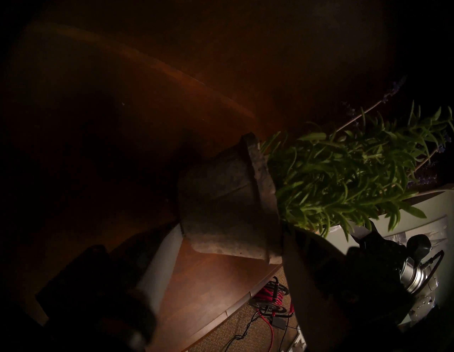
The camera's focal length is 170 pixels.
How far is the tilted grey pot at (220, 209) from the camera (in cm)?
10.8
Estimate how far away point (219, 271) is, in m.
0.162
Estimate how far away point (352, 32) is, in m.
0.193
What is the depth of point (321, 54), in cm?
23.4
